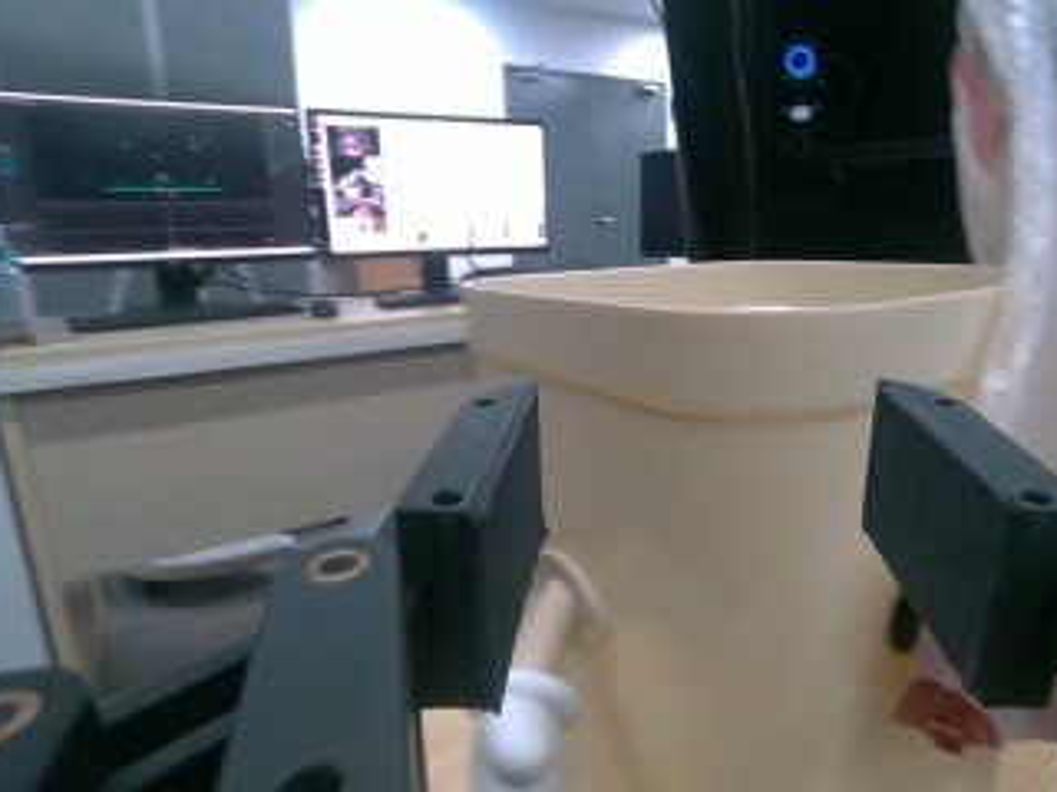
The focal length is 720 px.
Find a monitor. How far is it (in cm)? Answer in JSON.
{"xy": [427, 179], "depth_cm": 182.2}
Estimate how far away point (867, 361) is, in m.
0.158
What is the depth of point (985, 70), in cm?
22.4
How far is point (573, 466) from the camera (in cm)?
20.1
